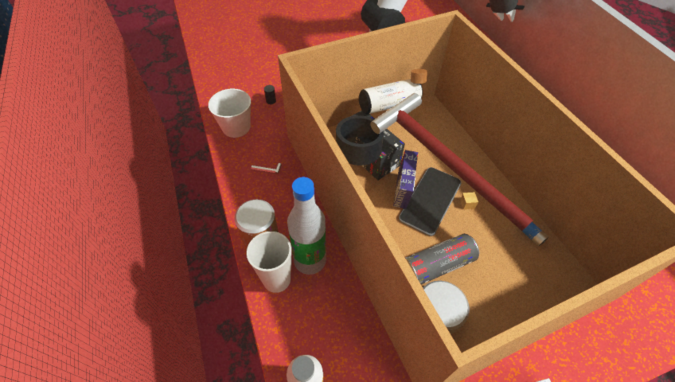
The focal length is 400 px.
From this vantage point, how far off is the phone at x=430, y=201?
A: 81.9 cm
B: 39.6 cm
A
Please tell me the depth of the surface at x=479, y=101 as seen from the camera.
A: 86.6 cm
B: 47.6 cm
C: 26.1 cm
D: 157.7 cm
A
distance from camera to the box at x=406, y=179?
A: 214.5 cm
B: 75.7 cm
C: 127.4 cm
B
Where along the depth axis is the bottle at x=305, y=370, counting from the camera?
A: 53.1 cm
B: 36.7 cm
A
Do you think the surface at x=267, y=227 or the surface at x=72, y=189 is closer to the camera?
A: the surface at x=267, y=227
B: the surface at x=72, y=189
A
